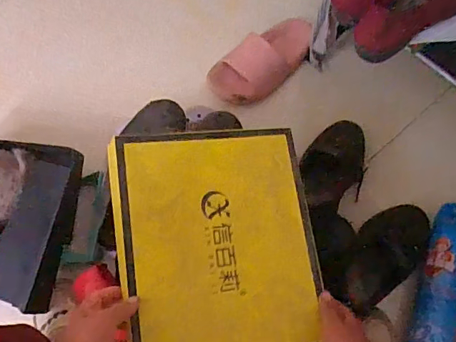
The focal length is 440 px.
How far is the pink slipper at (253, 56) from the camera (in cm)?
84.5
